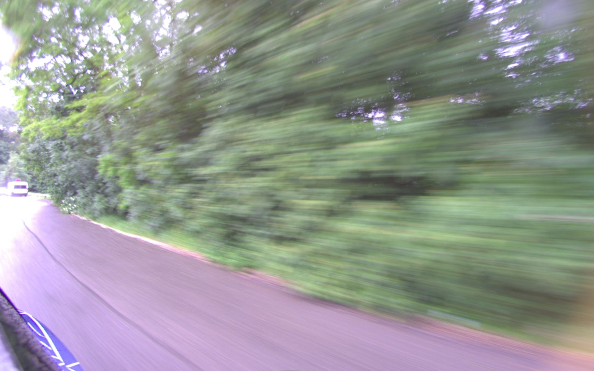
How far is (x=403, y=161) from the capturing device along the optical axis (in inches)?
122

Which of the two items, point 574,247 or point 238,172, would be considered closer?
point 574,247

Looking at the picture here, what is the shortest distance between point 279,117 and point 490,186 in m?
2.97

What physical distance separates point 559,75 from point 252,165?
381 cm

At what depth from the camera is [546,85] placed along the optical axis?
3041mm

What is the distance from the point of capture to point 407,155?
309cm

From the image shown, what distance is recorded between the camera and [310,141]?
407 cm

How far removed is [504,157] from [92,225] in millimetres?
15193

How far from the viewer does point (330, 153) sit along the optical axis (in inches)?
151

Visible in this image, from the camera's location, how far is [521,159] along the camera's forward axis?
3104 mm

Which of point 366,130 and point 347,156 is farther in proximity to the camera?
point 347,156

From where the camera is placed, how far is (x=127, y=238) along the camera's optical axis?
1000cm

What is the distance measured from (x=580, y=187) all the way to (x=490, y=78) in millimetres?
1235

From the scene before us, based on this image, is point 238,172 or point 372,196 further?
point 238,172

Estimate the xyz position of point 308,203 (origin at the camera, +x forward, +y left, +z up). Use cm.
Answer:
(402, -22, -24)

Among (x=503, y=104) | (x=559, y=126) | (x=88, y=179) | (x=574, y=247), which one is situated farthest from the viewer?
(x=88, y=179)

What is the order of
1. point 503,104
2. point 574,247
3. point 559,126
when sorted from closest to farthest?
point 574,247
point 559,126
point 503,104

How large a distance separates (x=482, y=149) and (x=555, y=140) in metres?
0.63

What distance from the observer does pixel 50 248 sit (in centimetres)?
830

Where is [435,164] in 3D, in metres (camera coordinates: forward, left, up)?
(3.20, -1.48, 0.21)

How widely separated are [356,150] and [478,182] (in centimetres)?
156

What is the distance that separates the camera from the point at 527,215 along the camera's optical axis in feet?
8.37

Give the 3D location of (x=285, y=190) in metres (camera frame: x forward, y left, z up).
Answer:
(4.50, 0.10, -0.09)
